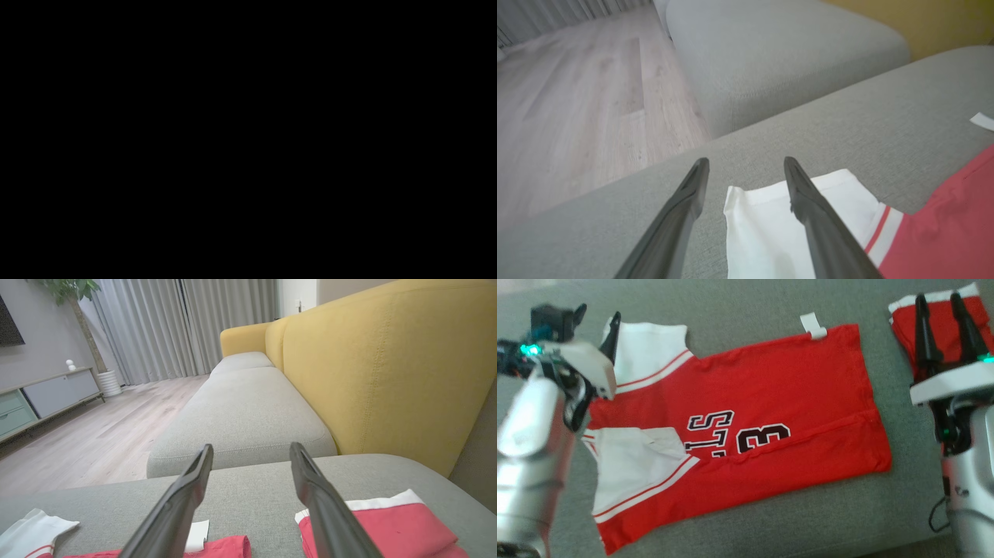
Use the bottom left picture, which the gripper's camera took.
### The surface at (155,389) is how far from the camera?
approx. 2.94m

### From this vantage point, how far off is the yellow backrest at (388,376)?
approx. 0.39m

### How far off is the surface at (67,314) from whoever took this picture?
approx. 2.47m

